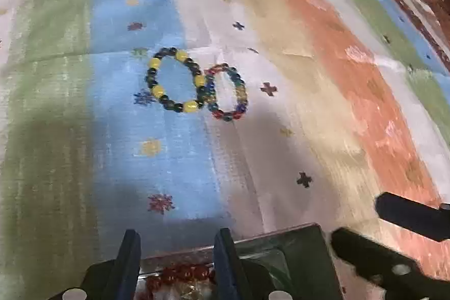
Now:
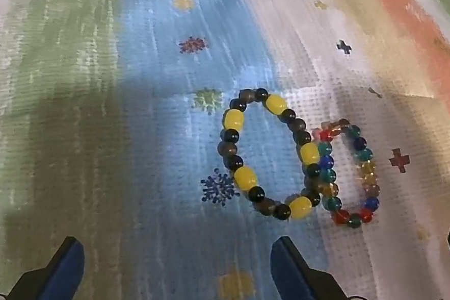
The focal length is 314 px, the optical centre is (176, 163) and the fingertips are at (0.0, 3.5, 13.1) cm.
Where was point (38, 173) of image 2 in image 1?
[41, 90]
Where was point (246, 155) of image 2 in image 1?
[160, 80]
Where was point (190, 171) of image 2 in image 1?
[127, 89]
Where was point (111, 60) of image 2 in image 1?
[86, 34]
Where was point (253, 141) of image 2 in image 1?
[165, 74]
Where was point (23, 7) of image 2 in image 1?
[29, 2]
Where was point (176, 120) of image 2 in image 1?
[121, 63]
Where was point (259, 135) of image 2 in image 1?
[169, 71]
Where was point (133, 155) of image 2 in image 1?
[96, 81]
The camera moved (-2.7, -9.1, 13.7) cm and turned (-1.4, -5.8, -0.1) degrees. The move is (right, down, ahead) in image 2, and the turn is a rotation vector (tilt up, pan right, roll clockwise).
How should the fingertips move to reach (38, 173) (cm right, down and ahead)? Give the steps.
Same point in image 1: (41, 90)
Lens distortion: too large to triangulate
Depth ≈ 17.9 cm
Right of the camera ≈ -8.5 cm
Down from the camera ≈ 0.6 cm
Offset = (right, down, depth) - fingertips = (-8.5, 0.6, 17.9) - (0.0, 3.5, 13.1) = (-8.5, -2.9, 4.8) cm
Between the fingers? no
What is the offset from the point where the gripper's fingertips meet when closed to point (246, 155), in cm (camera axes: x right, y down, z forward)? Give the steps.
Same point in image 1: (160, 80)
Lens distortion: small
Corrected for the turn = (160, 80) rotated by (1.4, 5.8, 0.1) degrees = (192, 72)
Disparity in y = 72 - 155 = -83 px
Pixels from centre = 72 - 163 = -91 px
Depth = (focal length × move down - pixels from centre × move ahead) / disparity = (314 × (-9.1) - (-91) × 13.7) / (-83) = (-2857.4 - (-1246.7)) / (-83) = -1610.7 / (-83) = 19.4 cm
Right of the camera = (x - centre x) × depth / focal length = (246 - 176) × 19.4 / 314 = 4.3 cm
Down from the camera = (y - centre y) × depth / focal length = (155 - 163) × 19.4 / 314 = -0.5 cm
Offset = (right, down, depth) - fingertips = (4.3, -0.5, 19.4) - (0.0, 3.5, 13.1) = (4.3, -4.0, 6.3) cm
Between the fingers? no
